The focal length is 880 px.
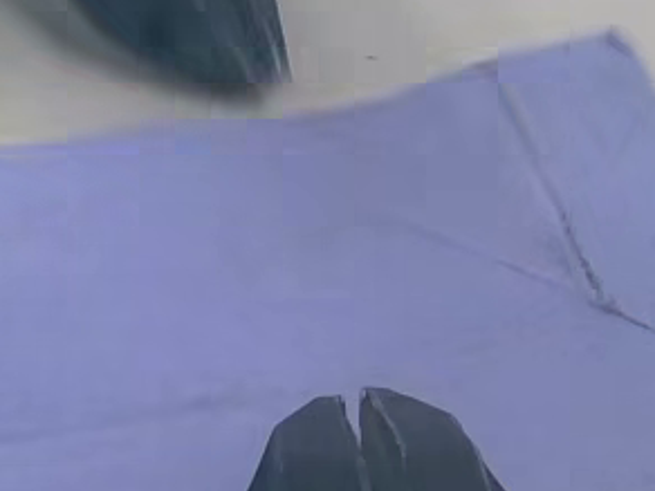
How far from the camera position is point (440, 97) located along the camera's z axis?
0.491 feet

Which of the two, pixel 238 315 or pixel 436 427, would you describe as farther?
pixel 238 315

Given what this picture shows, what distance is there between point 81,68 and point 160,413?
73mm

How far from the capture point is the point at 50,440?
0.104m

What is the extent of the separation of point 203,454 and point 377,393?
28 mm

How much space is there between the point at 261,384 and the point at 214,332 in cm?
1.0

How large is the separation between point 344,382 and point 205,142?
5.0cm

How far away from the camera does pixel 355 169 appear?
0.452 feet

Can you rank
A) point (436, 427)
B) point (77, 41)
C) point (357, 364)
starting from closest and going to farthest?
point (436, 427) < point (357, 364) < point (77, 41)

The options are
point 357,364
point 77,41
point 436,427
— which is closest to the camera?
point 436,427

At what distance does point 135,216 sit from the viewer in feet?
0.428

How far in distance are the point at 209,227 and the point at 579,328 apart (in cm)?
5.4

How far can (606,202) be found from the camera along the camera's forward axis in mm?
134

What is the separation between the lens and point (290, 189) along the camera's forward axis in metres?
0.135

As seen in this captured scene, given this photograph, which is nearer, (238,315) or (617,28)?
(238,315)

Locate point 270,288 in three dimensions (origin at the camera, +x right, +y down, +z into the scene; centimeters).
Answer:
(-0.8, 0.6, 12.1)

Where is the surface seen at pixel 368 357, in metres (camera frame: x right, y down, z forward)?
(0.006, 0.015, 0.115)

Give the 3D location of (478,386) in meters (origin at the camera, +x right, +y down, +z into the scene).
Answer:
(0.020, 0.019, 0.113)

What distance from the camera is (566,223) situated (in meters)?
0.131

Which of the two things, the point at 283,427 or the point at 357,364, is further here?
the point at 357,364

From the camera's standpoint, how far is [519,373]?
0.114m

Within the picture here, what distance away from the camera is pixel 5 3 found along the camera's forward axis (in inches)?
6.55
